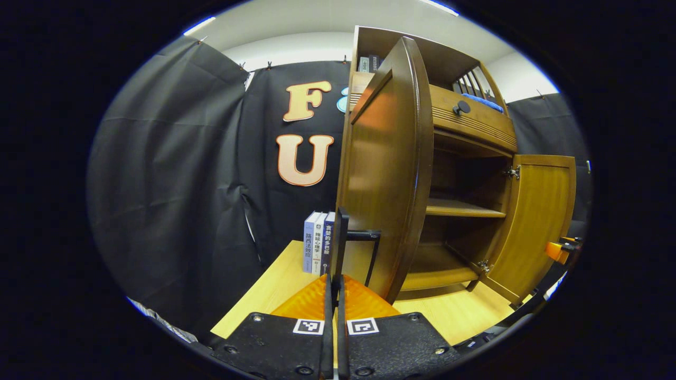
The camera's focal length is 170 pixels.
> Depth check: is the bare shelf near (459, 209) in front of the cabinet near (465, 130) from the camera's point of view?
No
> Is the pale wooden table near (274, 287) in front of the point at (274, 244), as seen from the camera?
Yes
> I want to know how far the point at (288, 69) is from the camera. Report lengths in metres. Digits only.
0.811
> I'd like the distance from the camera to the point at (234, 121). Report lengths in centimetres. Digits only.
75.5
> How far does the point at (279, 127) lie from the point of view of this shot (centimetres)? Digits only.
87.9
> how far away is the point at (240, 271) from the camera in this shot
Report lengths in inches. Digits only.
31.8
